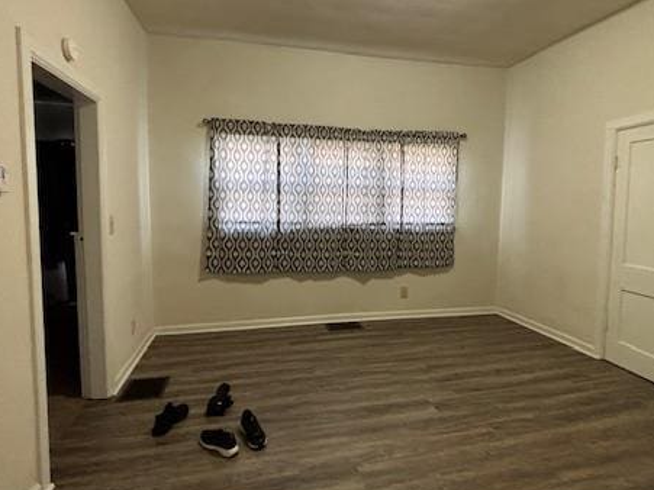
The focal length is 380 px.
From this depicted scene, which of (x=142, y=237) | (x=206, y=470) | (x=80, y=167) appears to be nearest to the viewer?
(x=206, y=470)

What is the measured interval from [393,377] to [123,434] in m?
1.75

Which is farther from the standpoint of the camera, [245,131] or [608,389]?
[245,131]

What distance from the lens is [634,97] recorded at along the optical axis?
2.76m

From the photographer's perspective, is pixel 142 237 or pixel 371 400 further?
pixel 142 237

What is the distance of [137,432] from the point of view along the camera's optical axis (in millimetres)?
2188

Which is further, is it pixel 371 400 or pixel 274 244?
pixel 274 244

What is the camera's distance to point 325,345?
3436mm

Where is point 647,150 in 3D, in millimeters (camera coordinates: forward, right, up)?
(2700, 2386, 711)

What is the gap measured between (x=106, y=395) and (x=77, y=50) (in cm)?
209

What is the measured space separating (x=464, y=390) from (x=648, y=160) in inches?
85.5

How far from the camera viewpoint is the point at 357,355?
323cm

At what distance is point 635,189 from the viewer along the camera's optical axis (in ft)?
9.19

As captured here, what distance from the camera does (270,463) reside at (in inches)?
76.0

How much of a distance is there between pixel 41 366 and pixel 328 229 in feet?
8.54

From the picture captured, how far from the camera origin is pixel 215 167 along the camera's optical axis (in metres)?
3.58

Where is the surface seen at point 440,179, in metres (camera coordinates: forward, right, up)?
(4.09, 1.25, 0.74)

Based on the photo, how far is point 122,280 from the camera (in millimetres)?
2816

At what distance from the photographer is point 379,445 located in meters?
2.05

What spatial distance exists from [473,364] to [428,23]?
2.88m

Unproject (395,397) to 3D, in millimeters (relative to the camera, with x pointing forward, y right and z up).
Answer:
(2549, 460, -1012)

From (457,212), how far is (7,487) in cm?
403

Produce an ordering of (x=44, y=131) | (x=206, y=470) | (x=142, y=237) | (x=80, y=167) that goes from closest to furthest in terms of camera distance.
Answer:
(x=206, y=470)
(x=80, y=167)
(x=142, y=237)
(x=44, y=131)
